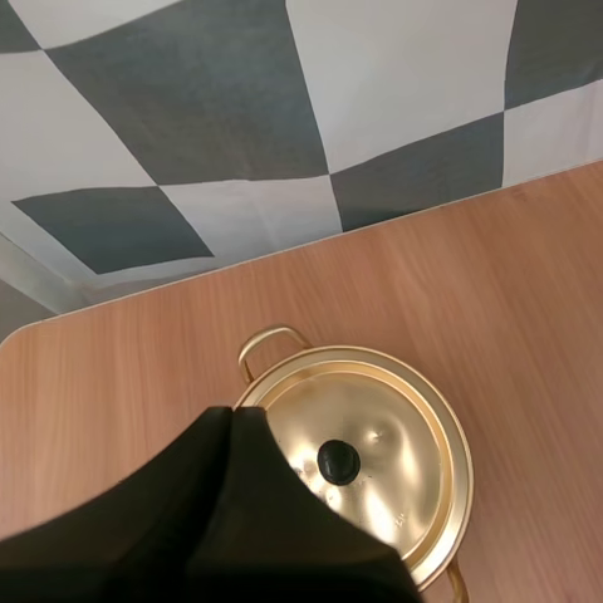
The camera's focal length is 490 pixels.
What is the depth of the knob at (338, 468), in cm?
29.4
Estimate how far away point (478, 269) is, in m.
0.436
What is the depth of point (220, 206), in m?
0.477
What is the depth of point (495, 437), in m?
0.376
